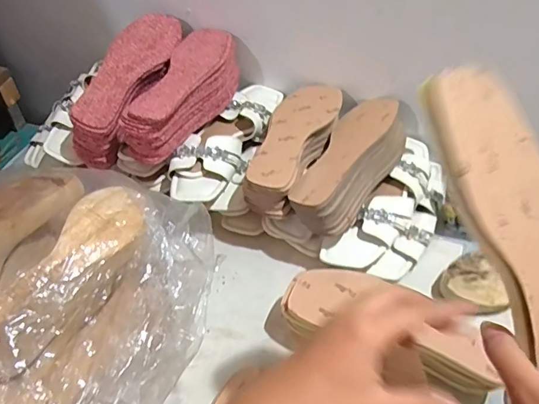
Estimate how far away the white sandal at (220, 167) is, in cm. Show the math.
Endpoints: (172, 198), (283, 94)
Real size ~ 23.6 cm
Apparent size = sqrt((283 - 172)**2 + (198 - 94)**2) = 152 px
Focal length ~ 460 px
Distance = focal length * real size / apparent size = 460 * 23.6 / 152 = 71.4 cm
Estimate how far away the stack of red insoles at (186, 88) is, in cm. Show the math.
Endpoints: (232, 36), (133, 158)
Real size ~ 23.9 cm
Apparent size = sqrt((232 - 133)**2 + (158 - 36)**2) = 157 px
Distance = focal length * real size / apparent size = 460 * 23.9 / 157 = 70.0 cm
